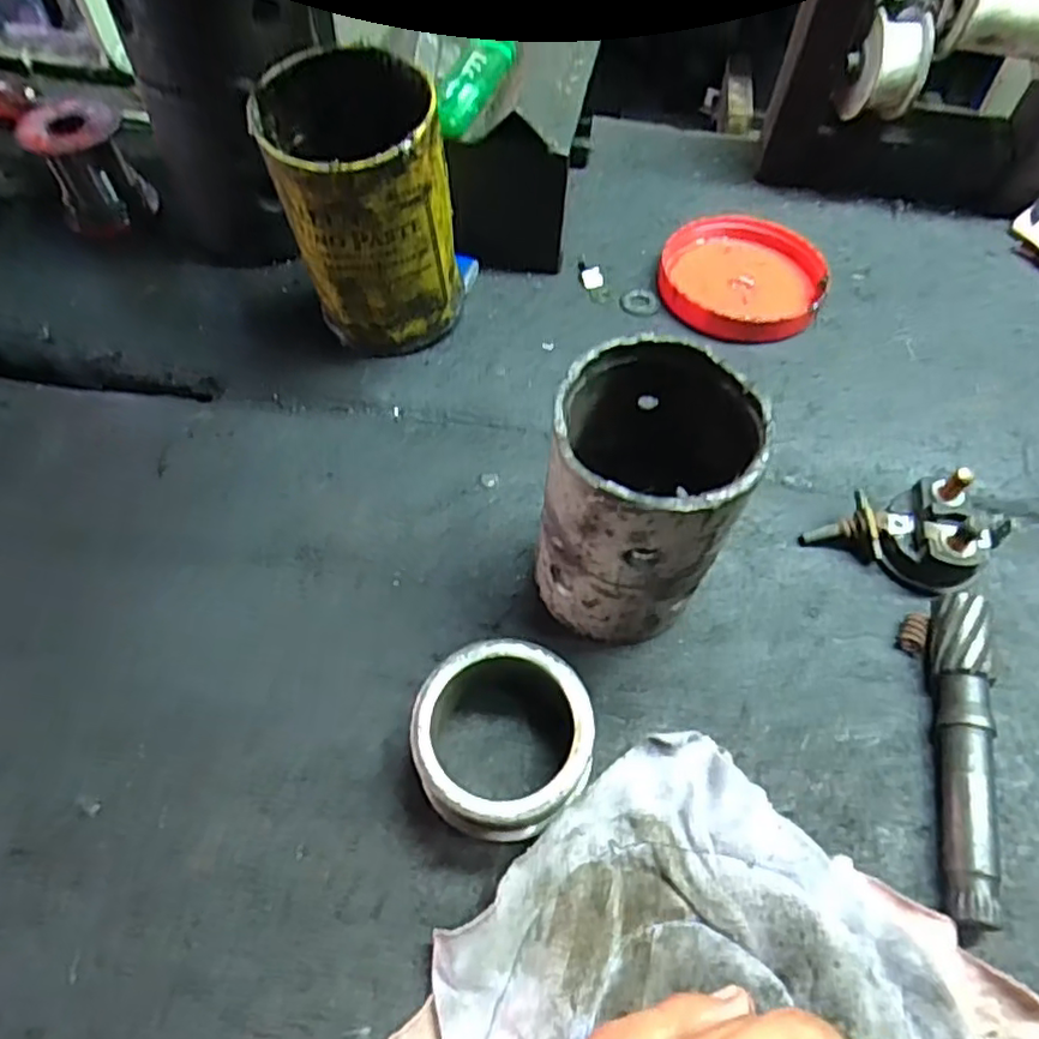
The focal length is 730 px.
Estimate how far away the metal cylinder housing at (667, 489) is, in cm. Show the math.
Edge pixels: (643, 334), (643, 641)
Real size ≈ 11.2 cm
Size in pixels = 641 - 334 = 307 px
Depth = focal length × real size / size in pixels = 730 × 11.2 / 307 = 26.6 cm
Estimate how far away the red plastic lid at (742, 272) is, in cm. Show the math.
Edge pixels: (656, 279), (829, 279)
Real size ≈ 9.6 cm
Size in pixels = 829 - 656 = 173 px
Depth = focal length × real size / size in pixels = 730 × 9.6 / 173 = 40.5 cm
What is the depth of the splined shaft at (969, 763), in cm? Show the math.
Edge pixels: (956, 592), (973, 934)
Real size ≈ 12.4 cm
Size in pixels = √((973 - 956)² + (934 - 592)²) = 342 px
Depth = focal length × real size / size in pixels = 730 × 12.4 / 342 = 26.5 cm
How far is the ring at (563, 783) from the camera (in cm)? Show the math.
Edge pixels: (502, 638), (502, 842)
Real size ≈ 7.2 cm
Size in pixels = 842 - 638 = 204 px
Depth = focal length × real size / size in pixels = 730 × 7.2 / 204 = 25.8 cm
